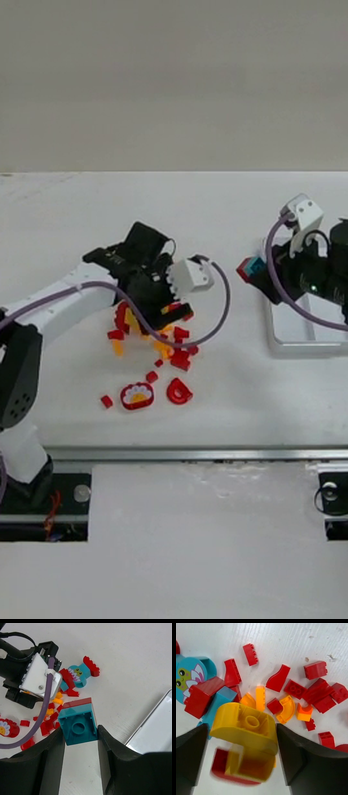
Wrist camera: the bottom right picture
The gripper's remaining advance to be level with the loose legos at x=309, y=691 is 4.7 cm.
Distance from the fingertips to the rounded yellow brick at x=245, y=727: 3.3 cm.
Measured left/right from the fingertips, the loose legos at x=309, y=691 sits 8.5 cm right.
